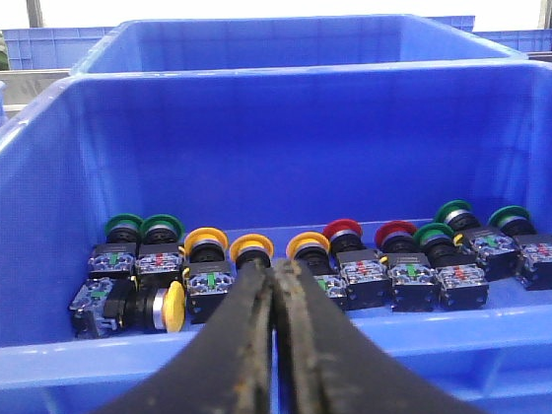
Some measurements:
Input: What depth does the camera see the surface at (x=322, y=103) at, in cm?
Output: I'd estimate 42.6 cm.
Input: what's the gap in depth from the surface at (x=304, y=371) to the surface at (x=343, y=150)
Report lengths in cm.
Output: The gap is 37.6 cm.
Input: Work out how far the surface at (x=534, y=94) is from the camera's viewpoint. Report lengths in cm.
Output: Roughly 43.4 cm from the viewpoint.
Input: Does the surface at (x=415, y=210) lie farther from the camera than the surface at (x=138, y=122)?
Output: yes
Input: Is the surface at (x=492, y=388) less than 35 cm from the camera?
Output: yes
